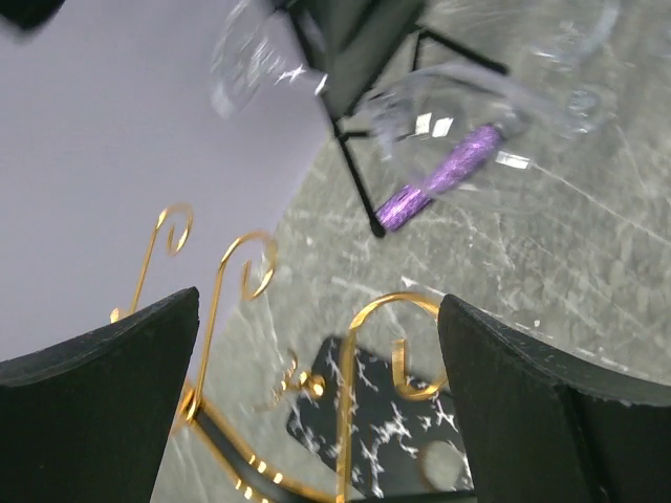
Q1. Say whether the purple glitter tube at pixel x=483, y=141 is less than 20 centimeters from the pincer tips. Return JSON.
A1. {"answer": false}

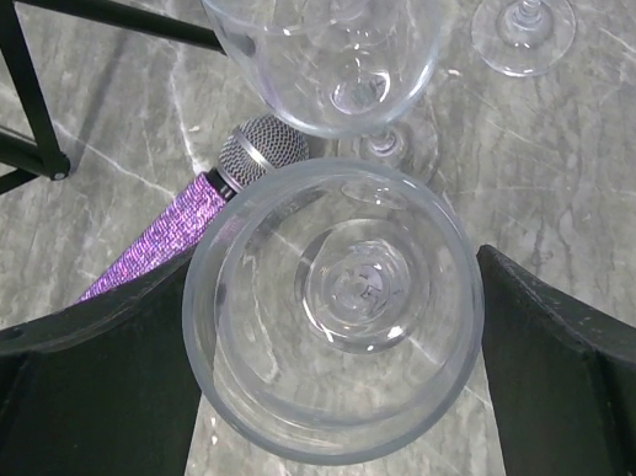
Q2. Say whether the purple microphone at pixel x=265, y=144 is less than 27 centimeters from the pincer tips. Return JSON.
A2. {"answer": true}

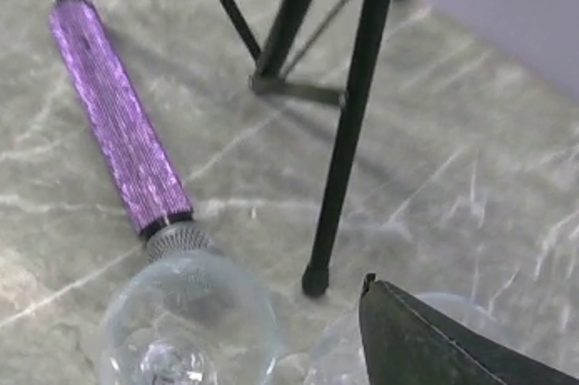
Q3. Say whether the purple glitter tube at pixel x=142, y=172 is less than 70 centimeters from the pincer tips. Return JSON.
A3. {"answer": true}

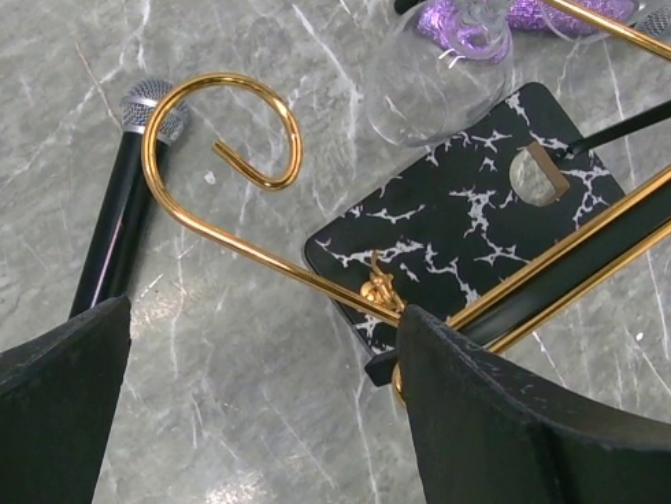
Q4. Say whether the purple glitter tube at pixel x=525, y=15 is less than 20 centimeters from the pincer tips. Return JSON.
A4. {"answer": false}

